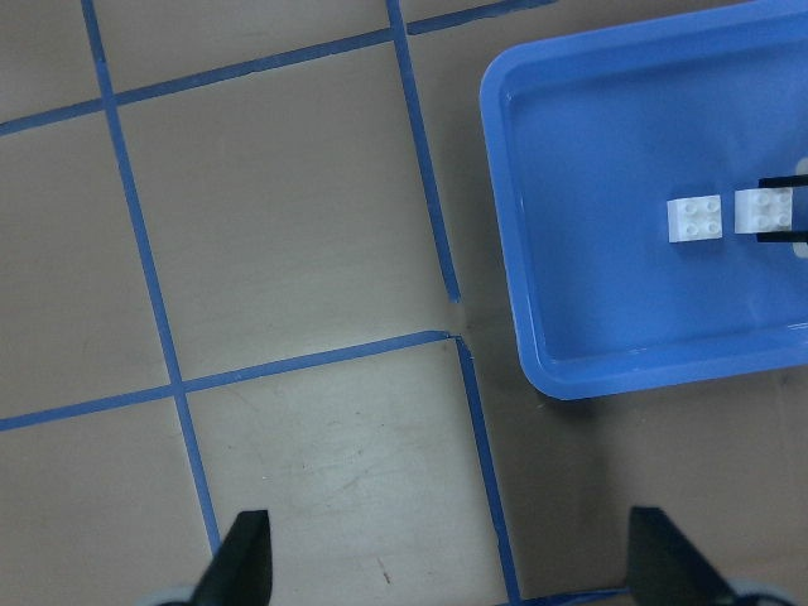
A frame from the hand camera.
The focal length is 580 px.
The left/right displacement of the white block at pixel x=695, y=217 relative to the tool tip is 8.0 in to the right.
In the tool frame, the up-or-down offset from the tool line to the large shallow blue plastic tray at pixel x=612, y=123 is 6.6 in up.
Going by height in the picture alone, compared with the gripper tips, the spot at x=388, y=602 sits lower.
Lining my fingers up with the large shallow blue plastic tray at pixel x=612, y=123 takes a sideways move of 5.8 in to the right.
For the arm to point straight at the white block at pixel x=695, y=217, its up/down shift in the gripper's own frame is 3.7 in up.
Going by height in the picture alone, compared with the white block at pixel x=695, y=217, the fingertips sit lower.
